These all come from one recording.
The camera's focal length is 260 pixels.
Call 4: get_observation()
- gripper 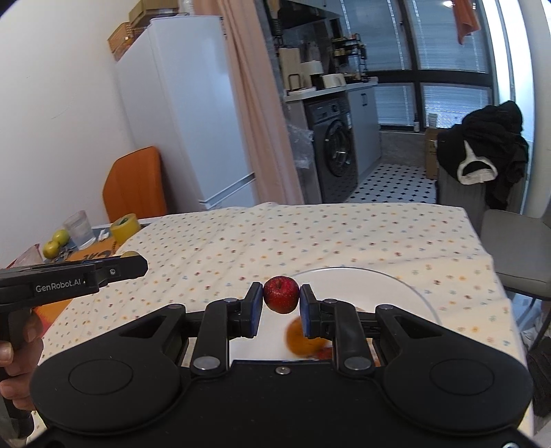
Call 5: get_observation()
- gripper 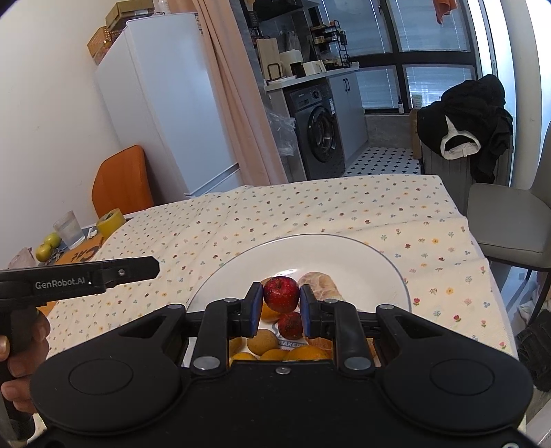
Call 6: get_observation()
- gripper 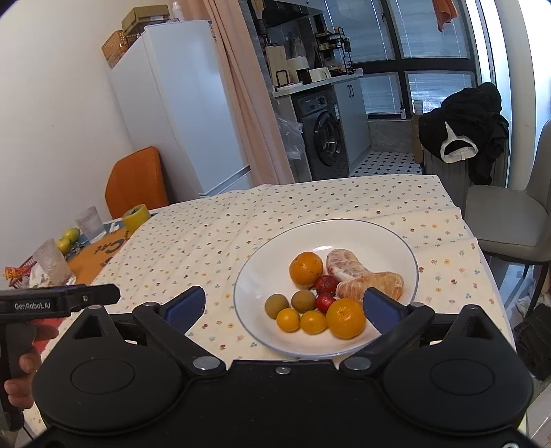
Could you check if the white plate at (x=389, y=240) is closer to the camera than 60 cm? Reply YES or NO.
YES
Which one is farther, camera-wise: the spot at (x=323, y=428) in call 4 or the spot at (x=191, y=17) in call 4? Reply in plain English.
The spot at (x=191, y=17) in call 4 is more distant.
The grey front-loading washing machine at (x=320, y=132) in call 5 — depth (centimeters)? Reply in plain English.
Approximately 178.9 cm.
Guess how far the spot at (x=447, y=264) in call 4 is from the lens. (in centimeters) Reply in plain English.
Around 27.8 cm.
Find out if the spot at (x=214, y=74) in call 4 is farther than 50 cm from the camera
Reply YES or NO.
YES
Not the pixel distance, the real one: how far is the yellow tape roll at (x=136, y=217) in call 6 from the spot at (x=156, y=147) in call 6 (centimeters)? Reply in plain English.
That's roughly 69.5 cm.
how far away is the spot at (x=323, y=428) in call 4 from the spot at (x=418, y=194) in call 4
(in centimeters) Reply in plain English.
roughly 217.9 cm
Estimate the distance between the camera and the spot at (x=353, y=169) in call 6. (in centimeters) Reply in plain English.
Looks like 234.8 cm.
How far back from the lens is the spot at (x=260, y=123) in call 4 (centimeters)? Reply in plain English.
Somewhere near 116.6 cm.
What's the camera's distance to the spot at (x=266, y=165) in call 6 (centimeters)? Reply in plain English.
I'd say 135.6 cm.
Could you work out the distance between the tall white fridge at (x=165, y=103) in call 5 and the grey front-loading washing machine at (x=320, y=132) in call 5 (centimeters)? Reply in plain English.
119.1 cm or so.
